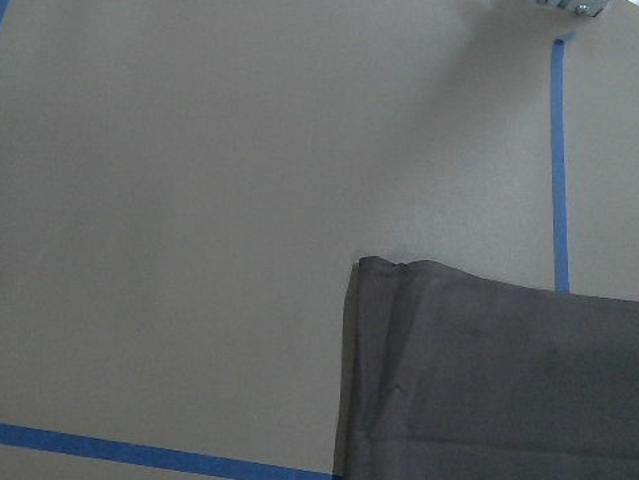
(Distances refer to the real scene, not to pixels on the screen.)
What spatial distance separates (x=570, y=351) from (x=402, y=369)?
114 mm

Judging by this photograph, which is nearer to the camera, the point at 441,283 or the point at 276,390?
the point at 276,390

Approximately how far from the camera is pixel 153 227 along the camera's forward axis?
37.3 centimetres

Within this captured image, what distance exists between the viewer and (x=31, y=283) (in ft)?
1.135

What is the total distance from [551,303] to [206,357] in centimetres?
22.6

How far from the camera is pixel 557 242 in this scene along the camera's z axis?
43.4cm

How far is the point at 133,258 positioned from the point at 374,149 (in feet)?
0.577

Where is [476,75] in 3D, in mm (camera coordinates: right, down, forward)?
(115, -121, 468)

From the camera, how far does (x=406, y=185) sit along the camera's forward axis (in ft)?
1.387

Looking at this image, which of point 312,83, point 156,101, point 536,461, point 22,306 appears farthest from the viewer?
point 312,83

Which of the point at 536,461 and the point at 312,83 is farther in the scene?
the point at 312,83

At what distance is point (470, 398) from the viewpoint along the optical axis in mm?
380

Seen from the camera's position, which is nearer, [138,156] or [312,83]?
[138,156]

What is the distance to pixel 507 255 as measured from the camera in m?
0.422

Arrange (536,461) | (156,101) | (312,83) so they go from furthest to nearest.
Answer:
1. (312,83)
2. (156,101)
3. (536,461)

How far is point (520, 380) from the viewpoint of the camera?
0.392m

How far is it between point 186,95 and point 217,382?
0.188 meters

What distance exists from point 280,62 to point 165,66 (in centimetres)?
7.9

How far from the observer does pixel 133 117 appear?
39.5 cm

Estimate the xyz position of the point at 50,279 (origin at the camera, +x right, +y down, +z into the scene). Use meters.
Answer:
(-0.154, 0.023, 0.349)

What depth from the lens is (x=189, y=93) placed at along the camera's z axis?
410 millimetres

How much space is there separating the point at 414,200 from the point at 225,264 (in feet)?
0.443

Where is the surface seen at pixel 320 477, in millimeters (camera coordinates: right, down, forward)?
(1, 132, 345)
